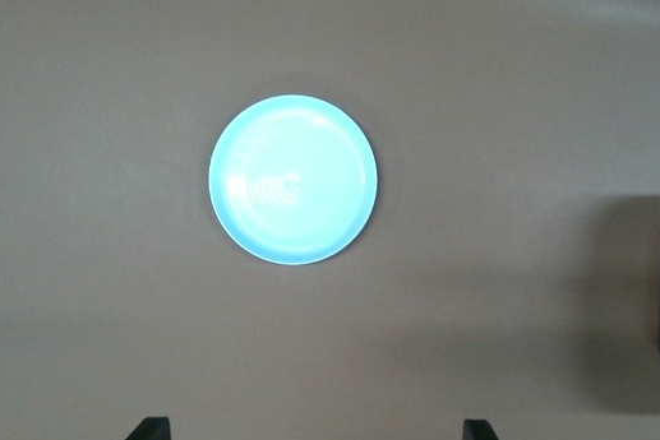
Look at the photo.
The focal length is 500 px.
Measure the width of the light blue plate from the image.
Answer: About 0.184 m
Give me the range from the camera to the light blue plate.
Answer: About 0.552 m
